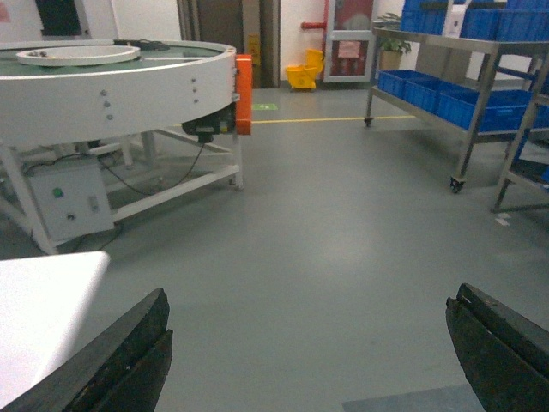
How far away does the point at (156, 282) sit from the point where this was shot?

149.0cm

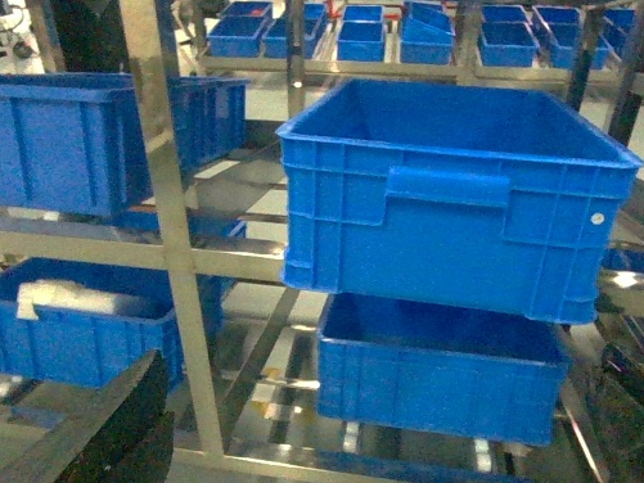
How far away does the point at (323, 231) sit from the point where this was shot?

50.7cm

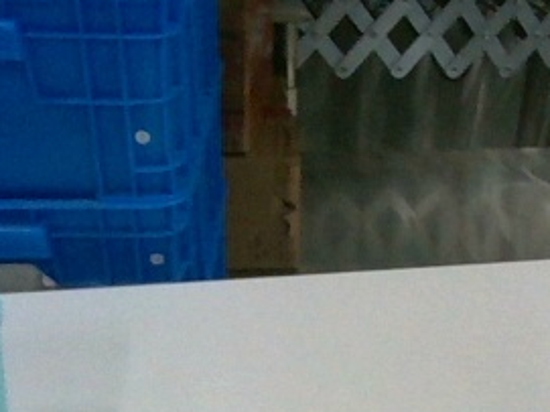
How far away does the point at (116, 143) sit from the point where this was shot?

64.8cm

